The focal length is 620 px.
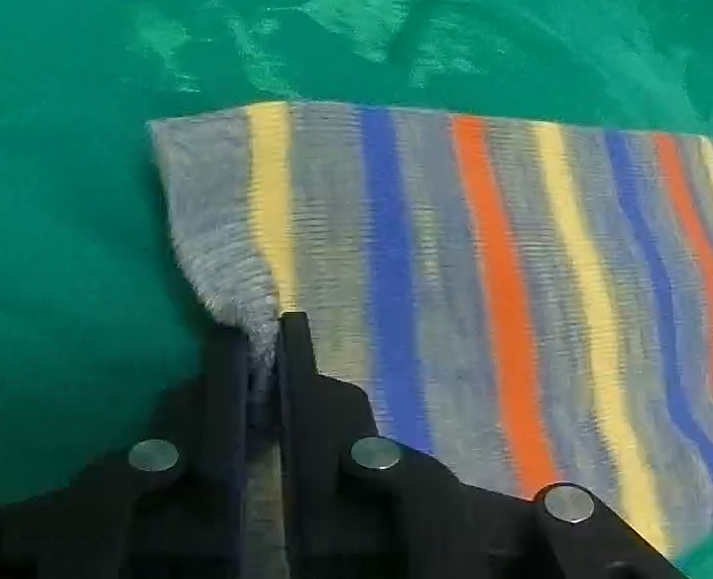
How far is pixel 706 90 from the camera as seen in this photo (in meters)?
0.202

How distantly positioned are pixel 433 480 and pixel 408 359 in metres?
0.047

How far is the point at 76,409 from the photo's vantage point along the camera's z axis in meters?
0.103

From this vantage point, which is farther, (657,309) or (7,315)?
(657,309)

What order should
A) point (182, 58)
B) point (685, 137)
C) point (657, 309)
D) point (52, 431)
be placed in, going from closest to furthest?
point (52, 431) → point (182, 58) → point (657, 309) → point (685, 137)

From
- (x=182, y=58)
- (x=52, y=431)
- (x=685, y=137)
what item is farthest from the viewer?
(x=685, y=137)

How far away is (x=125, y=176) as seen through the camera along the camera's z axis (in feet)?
0.381

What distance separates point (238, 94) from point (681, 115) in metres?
0.154

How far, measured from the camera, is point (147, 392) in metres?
0.109

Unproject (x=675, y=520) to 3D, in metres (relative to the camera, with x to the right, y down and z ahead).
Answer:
(0.085, 0.064, 0.142)

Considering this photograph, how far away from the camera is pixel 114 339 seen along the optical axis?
0.109 meters

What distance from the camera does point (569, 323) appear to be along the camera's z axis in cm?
14.2

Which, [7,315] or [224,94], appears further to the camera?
[224,94]

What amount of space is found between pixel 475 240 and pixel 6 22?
11.7 cm

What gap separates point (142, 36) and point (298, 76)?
0.121ft

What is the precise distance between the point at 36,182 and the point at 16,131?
1.2cm

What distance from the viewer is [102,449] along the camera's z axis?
0.339 feet

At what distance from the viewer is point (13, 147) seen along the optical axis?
0.108 m

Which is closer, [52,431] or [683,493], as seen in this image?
[52,431]

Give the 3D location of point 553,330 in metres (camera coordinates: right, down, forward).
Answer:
(0.046, 0.011, 0.140)

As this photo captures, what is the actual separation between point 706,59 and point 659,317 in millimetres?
126

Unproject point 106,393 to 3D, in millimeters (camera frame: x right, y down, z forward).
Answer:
(-44, 20, 106)

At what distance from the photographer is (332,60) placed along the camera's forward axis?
0.462 feet
